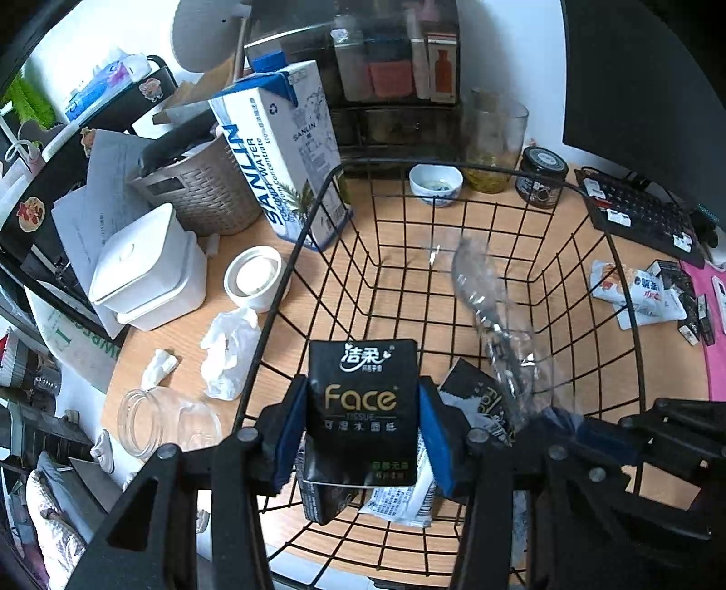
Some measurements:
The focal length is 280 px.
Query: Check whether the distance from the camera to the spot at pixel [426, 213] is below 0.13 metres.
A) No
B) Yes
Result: A)
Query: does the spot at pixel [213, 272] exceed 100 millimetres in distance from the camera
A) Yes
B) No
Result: A)
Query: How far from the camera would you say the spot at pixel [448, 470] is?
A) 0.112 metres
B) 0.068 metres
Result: B)
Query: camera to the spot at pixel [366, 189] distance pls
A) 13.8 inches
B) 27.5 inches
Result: A)
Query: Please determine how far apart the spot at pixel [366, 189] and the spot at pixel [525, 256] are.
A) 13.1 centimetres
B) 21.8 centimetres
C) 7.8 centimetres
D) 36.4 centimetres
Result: B)
